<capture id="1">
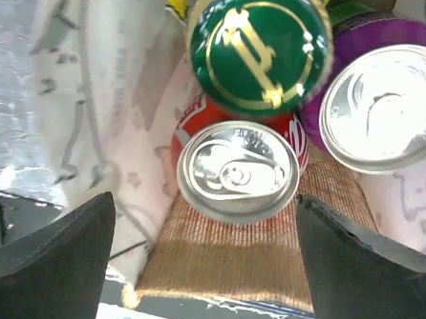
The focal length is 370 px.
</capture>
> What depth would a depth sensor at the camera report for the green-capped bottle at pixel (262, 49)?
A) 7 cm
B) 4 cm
A
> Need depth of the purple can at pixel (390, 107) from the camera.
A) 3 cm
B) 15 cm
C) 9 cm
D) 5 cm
B
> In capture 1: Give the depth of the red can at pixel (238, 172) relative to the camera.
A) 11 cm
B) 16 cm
B
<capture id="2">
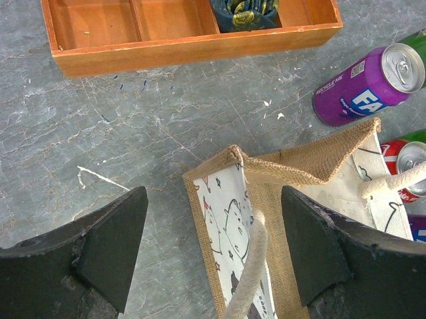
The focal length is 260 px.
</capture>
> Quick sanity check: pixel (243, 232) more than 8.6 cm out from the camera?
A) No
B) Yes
B
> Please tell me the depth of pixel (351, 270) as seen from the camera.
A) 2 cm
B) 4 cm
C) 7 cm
C
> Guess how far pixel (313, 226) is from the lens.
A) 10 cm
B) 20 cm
A
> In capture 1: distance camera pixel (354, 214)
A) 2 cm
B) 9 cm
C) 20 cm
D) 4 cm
C
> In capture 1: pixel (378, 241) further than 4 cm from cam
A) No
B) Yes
B
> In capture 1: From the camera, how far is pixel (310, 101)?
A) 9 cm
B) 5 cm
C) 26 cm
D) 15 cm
D
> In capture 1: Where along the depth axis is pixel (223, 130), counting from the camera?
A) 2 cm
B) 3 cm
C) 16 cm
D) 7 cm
C
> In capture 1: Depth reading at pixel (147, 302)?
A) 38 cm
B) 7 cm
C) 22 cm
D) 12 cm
A
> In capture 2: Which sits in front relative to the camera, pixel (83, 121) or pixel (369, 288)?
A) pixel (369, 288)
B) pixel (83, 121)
A
